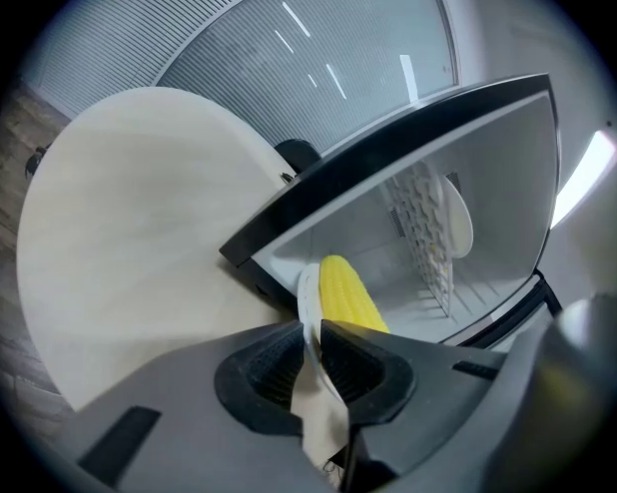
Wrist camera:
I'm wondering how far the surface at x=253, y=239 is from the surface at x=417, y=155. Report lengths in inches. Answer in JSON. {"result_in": 4.9}
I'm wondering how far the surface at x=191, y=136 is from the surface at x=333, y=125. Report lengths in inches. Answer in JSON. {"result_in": 40.1}
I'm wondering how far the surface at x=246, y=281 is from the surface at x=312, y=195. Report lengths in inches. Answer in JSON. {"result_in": 4.8}
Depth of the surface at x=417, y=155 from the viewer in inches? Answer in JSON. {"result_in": 2.8}
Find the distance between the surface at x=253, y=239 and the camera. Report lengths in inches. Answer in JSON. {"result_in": 4.3}
